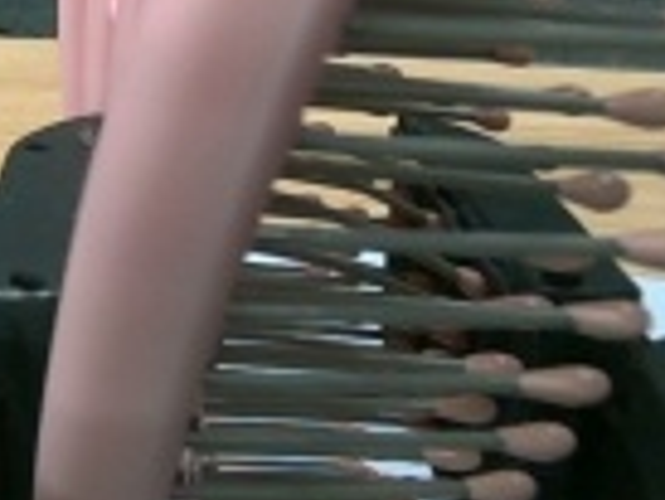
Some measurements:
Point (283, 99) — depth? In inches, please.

2.0 inches

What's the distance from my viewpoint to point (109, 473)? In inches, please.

2.4 inches

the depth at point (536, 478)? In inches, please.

3.4 inches

